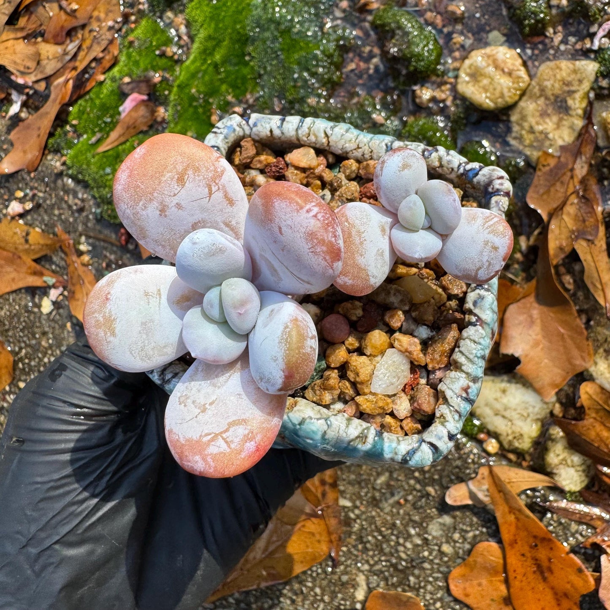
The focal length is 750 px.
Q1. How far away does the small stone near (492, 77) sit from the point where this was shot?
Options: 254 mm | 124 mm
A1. 254 mm

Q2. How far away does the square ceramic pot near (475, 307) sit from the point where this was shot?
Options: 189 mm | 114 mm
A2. 189 mm

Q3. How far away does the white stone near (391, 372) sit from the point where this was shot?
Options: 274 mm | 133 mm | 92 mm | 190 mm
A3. 190 mm

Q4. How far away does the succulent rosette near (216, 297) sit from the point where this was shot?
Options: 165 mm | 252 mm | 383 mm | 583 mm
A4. 165 mm

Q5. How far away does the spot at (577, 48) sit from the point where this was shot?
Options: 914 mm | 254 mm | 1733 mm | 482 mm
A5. 254 mm

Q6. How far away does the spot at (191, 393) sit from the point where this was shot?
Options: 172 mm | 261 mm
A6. 172 mm

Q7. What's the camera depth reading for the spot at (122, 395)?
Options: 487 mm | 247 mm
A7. 247 mm

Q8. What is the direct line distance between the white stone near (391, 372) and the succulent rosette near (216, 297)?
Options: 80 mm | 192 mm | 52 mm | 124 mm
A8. 52 mm

